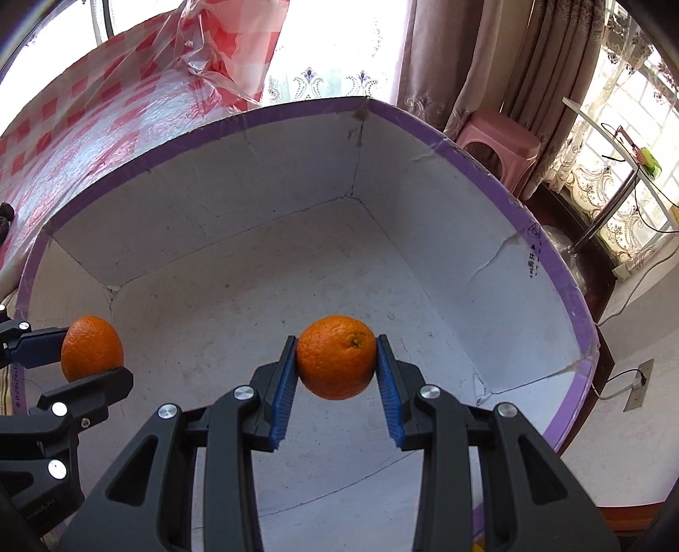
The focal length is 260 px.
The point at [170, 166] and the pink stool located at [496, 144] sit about 0.95 m from each other.
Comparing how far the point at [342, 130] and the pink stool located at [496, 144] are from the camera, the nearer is the point at [342, 130].
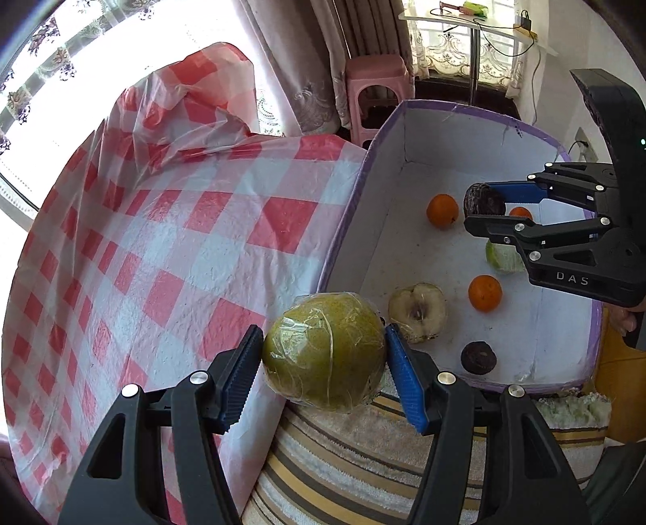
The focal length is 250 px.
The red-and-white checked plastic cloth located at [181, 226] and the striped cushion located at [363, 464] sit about 0.31 m from each other.
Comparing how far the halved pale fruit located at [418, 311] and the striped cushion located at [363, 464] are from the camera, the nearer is the striped cushion.
